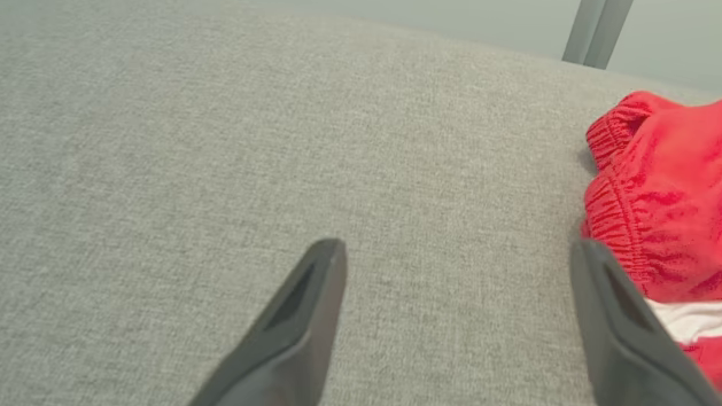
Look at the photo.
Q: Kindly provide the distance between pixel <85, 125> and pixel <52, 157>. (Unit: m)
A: 0.027m
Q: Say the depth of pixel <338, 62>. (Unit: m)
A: 0.363m
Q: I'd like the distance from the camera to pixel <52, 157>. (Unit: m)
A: 0.260m
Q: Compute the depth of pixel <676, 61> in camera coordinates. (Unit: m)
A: 0.737m
